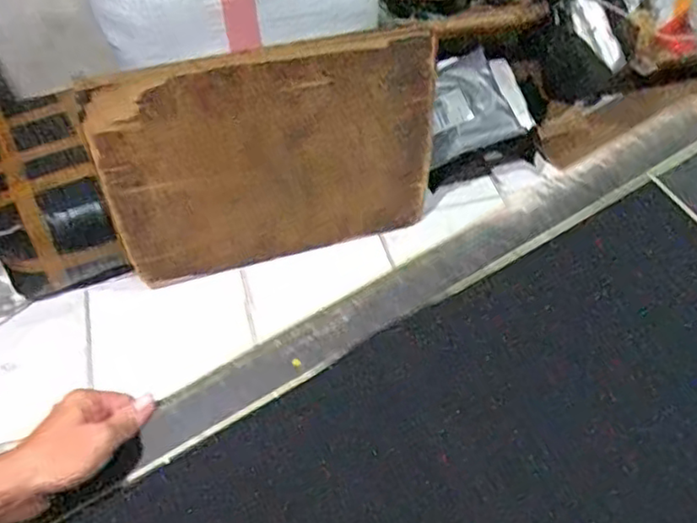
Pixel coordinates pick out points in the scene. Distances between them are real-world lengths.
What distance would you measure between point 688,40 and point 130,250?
179.9 cm

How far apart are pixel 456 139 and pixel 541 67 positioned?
0.328m

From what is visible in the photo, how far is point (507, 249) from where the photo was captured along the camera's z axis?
58.1 centimetres

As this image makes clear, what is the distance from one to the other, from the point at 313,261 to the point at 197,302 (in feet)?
1.164

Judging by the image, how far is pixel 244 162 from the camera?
1556 millimetres

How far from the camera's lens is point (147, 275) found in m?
1.759

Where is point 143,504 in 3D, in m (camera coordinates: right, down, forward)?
(-0.160, 0.190, 0.501)

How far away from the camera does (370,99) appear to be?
150.9cm

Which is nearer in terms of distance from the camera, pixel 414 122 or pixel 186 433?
pixel 186 433

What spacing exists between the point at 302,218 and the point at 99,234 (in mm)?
521

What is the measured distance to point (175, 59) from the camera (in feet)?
4.610

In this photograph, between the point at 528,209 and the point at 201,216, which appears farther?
the point at 201,216

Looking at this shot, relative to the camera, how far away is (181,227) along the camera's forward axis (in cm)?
166.5

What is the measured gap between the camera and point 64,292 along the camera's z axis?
1.729 meters

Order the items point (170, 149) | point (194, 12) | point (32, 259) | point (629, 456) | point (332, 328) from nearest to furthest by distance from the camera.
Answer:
point (629, 456), point (332, 328), point (194, 12), point (170, 149), point (32, 259)

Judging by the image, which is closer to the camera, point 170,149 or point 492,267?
point 492,267

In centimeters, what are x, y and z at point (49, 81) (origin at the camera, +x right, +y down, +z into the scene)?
(-101.3, -61.0, 217.8)

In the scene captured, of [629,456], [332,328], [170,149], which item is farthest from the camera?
[170,149]

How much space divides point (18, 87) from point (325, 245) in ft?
4.113

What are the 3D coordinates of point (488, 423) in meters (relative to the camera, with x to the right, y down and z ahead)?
(0.113, 0.130, 0.519)

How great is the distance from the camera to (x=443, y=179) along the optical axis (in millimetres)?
1894

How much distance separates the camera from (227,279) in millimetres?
1829

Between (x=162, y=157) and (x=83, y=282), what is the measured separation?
0.484m
